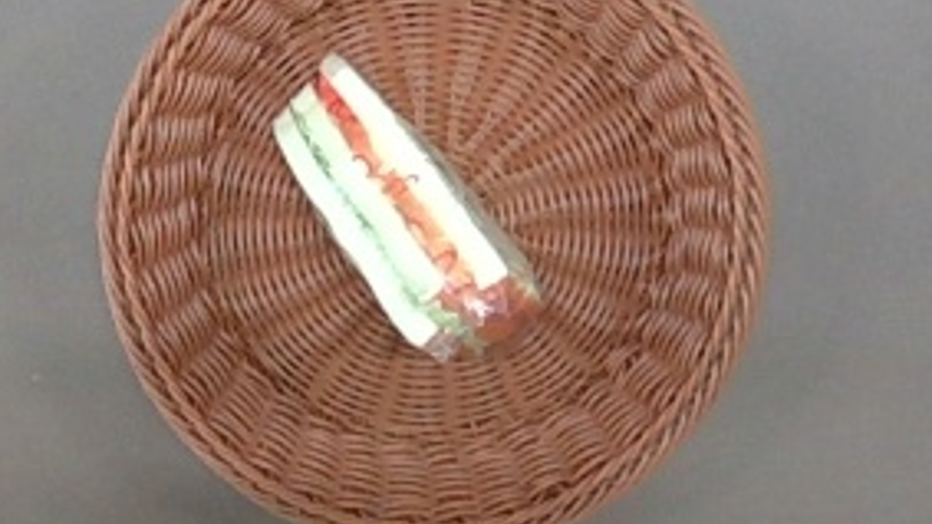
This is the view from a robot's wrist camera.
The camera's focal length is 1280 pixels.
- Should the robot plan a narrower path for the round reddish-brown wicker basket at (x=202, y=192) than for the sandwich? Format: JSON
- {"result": "no"}
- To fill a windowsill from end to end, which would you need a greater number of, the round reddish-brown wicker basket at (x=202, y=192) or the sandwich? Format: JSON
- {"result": "the sandwich"}
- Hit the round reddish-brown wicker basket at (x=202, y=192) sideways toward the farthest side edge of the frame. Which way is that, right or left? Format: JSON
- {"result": "right"}
